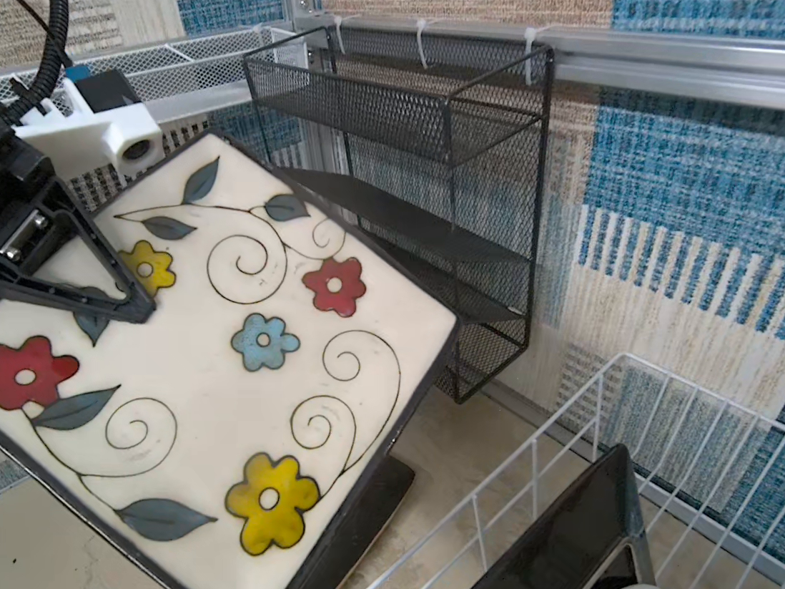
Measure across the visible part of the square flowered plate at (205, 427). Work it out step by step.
True size ~ 21.8 cm
Edge pixels: (79, 515), (327, 214)
Size in the image = sqrt((327 - 79)**2 + (515 - 214)**2) = 390 px
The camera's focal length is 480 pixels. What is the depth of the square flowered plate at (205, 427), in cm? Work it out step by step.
Distance from the camera = focal length * true size / size in the image = 480 * 21.8 / 390 = 26.8 cm
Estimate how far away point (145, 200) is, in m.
0.298
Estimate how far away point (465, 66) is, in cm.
46.3
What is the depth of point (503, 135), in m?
0.398
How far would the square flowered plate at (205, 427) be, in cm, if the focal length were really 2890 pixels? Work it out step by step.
Distance from the camera = focal length * true size / size in the image = 2890 * 21.8 / 390 = 161.5 cm
